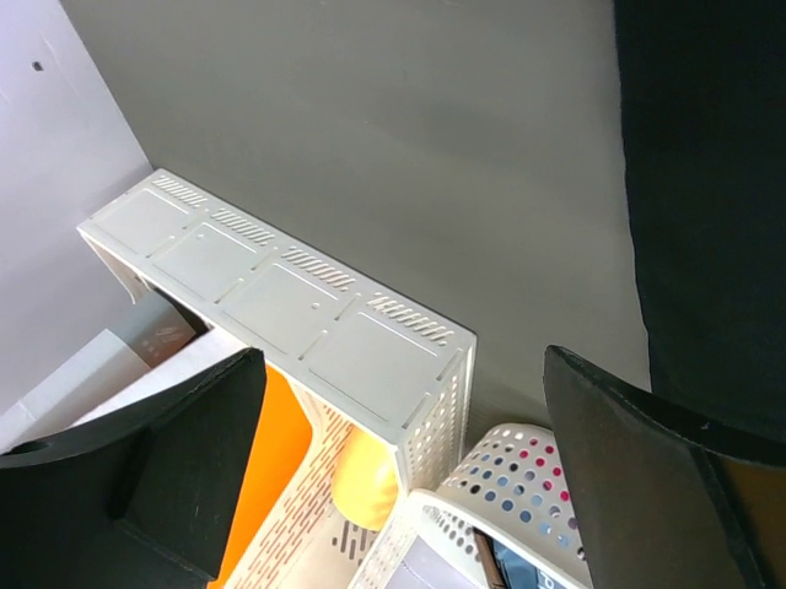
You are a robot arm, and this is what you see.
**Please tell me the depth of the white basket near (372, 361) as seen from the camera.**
29.8 cm

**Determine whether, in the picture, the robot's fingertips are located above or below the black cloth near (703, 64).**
below

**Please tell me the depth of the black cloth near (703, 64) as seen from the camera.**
12.9 cm

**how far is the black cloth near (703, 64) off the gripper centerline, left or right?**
right 8.1 cm

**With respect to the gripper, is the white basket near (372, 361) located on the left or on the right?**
left

